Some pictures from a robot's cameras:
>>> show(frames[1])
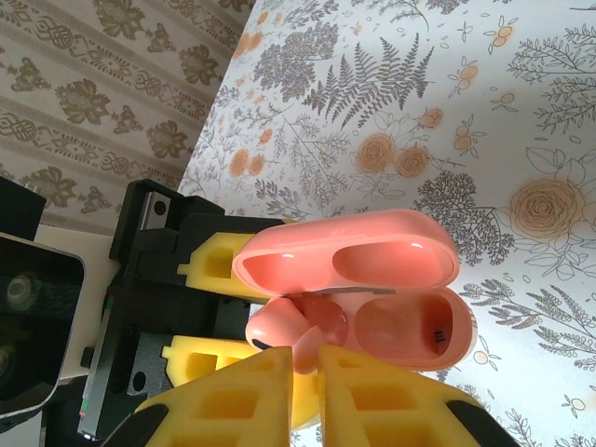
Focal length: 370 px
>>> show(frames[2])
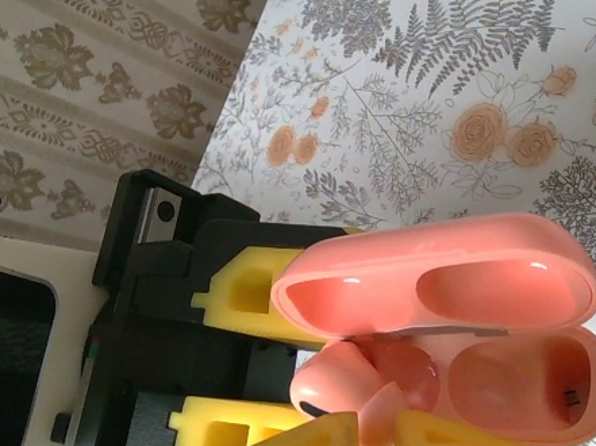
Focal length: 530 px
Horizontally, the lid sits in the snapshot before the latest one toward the right.
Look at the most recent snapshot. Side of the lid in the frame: right.
